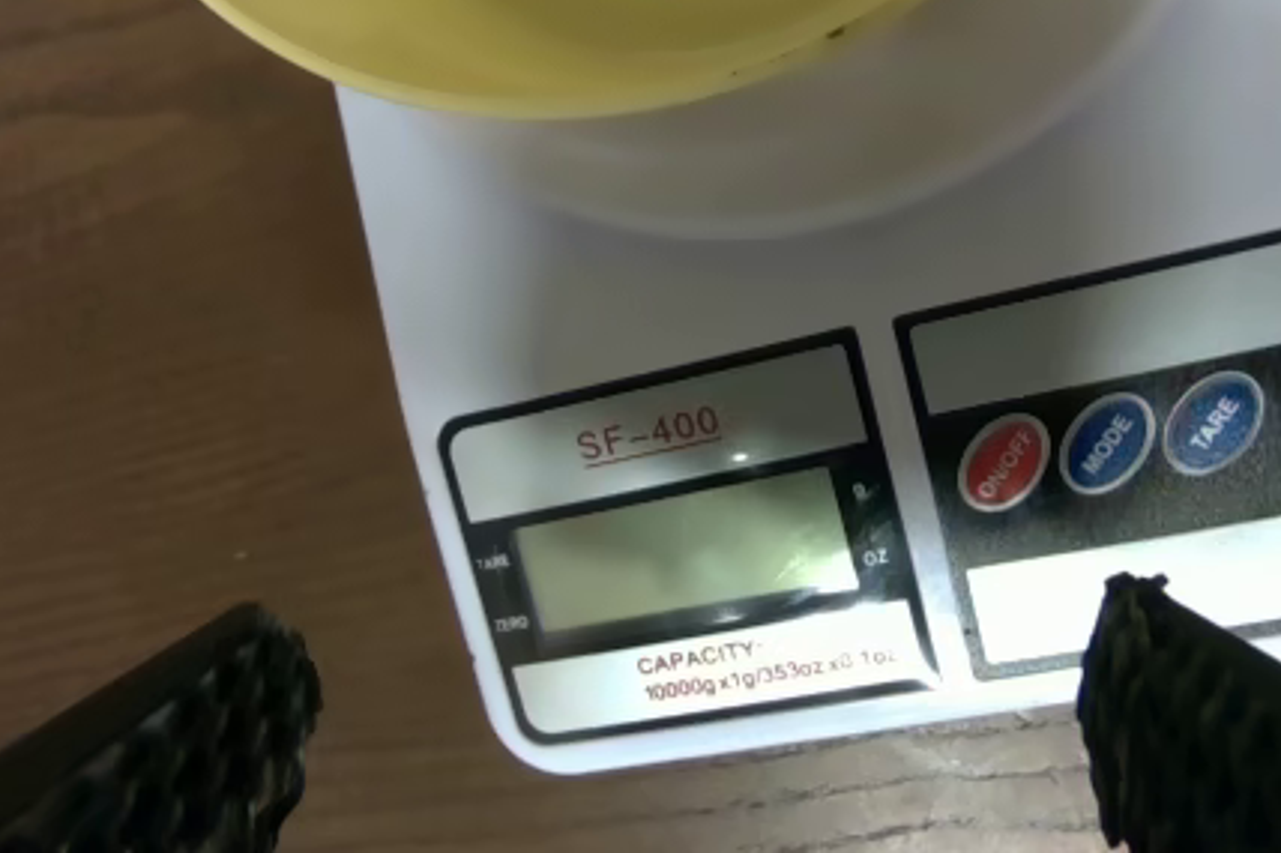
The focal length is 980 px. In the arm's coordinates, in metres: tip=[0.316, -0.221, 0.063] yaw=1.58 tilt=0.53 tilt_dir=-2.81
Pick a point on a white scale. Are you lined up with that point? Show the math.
White scale: pixel (1168, 169)
Going straight down, the gripper lands at: (751, 552)
Offset right in the picture ~ 0.059 m
Offset up in the picture ~ 0.055 m
Picture right, in the arm's axes = (cos(yaw), sin(yaw)) = (cos(1.58), sin(1.58)) = (-0.009, 1.000)
Picture up, in the arm's axes = (-sin(yaw), cos(yaw)) = (-1.000, -0.009)
Move = offset right * picture right + offset up * picture up = 0.059 * (-0.009, 1.000) + 0.055 * (-1.000, -0.009) = (-0.056, 0.059) m
Target = tip + move = (0.316, -0.221) + (-0.056, 0.059) = (0.260, -0.162) m
Distance to move = sqrt((-0.056)**2 + 0.059**2) = 0.081 m
Lined up (within 0.02 m)? 0.081 >= 0.02, so no
